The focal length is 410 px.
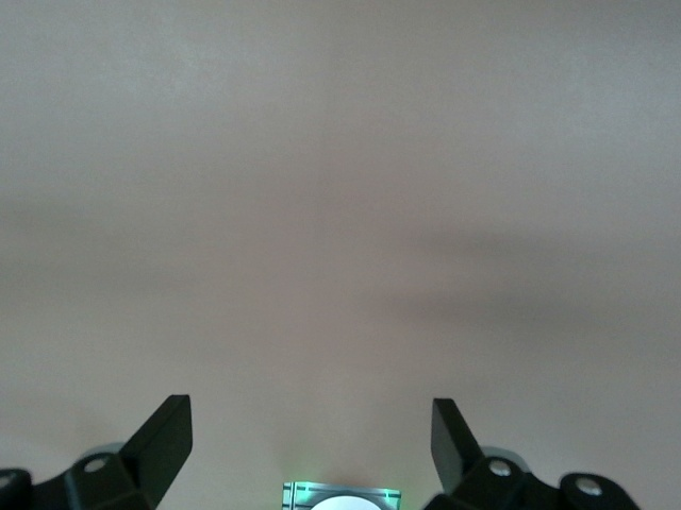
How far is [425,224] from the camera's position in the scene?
0.546m

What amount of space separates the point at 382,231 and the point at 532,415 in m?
0.376

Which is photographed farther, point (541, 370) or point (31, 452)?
point (31, 452)

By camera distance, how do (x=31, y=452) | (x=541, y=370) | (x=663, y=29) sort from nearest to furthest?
(x=663, y=29), (x=541, y=370), (x=31, y=452)

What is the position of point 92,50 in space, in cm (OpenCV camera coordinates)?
(-30.3, -24.9, 49.1)

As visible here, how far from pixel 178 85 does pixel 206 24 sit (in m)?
0.078

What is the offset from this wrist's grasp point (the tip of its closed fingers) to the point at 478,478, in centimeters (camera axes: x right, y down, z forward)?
(4.4, -0.5, -6.3)

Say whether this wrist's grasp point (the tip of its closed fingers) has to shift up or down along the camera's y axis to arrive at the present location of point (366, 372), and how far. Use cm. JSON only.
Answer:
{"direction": "down", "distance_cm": 11.2}

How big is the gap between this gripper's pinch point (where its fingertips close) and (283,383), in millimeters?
478

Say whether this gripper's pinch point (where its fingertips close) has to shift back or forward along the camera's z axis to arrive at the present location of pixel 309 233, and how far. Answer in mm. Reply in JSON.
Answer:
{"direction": "forward", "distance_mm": 387}

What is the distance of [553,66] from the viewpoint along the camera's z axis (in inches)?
19.29

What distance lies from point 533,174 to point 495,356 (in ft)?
0.863

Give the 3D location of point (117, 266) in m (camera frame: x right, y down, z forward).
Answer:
(-0.313, 0.013, 0.568)

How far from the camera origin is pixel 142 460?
0.113 meters

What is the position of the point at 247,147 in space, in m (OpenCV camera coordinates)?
(-0.121, -0.139, 0.520)

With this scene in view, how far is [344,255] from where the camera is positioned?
55.9cm

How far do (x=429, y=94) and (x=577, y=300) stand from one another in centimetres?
35.0

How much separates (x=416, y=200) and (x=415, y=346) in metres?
0.213

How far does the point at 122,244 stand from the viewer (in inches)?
22.01

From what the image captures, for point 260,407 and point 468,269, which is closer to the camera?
point 468,269

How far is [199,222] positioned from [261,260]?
96mm

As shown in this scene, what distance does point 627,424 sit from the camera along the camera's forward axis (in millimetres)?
630

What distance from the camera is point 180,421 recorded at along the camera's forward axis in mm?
140

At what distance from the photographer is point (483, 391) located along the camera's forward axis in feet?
2.022

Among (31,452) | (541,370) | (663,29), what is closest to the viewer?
(663,29)

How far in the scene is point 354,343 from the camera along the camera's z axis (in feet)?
1.957

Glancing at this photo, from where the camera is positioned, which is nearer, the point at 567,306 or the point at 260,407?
the point at 567,306
